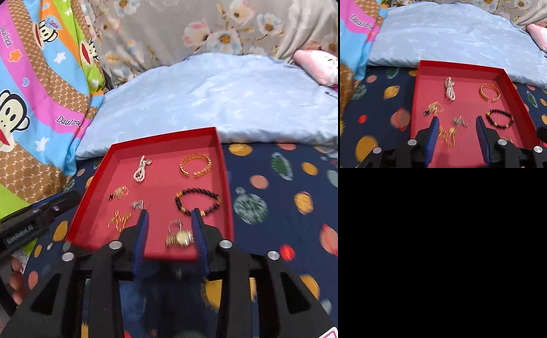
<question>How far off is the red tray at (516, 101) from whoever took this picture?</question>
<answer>About 0.258 meters.</answer>
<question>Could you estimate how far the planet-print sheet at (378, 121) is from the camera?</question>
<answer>It's 0.215 meters away.</answer>
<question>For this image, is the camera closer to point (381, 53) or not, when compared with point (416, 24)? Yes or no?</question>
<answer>Yes</answer>
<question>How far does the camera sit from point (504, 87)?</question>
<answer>0.315 meters from the camera.</answer>
